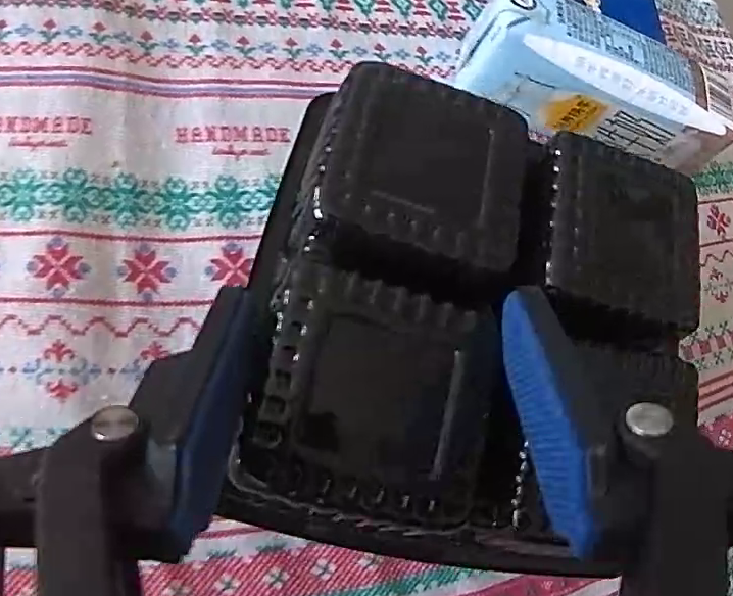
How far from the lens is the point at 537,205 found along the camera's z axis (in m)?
0.13

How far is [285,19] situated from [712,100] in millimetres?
173

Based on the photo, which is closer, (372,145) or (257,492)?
(257,492)

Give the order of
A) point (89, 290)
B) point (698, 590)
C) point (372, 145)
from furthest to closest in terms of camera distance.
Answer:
point (89, 290) > point (372, 145) > point (698, 590)

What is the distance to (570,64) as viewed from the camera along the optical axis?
0.20 meters

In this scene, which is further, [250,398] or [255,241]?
[255,241]

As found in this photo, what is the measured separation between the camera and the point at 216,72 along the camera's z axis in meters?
0.21

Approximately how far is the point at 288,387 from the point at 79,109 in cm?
13.7

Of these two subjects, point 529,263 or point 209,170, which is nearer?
point 529,263

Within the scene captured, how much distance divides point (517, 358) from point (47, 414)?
0.13 m

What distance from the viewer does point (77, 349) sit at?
0.554 ft

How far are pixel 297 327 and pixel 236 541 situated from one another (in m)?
0.10

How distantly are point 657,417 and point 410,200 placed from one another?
0.06 meters

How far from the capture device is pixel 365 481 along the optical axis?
10.2 centimetres

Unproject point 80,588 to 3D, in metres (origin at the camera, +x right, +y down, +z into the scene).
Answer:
(-0.028, 0.031, 0.055)

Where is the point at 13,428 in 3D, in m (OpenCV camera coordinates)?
(-0.098, 0.042, 0.156)

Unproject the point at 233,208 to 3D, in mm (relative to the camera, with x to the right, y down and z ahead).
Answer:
(-43, -28, 200)

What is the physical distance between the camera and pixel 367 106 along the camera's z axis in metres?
0.13

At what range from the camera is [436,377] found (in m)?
0.11

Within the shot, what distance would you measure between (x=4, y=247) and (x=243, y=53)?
11.2cm

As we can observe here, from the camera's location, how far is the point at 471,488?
106mm

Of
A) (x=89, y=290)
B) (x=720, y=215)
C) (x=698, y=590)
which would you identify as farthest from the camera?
(x=720, y=215)

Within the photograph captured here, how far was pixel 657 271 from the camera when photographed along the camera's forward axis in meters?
0.13
